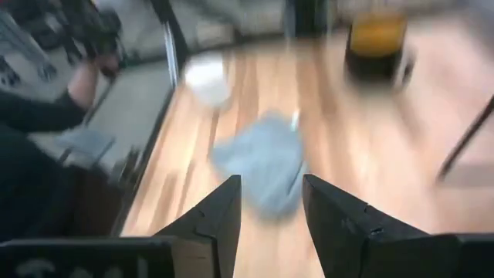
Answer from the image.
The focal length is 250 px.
Operator: How much approach distance remains between the fingertips and the grey cloth @ [259, 155]?
Robot: 31.8 centimetres
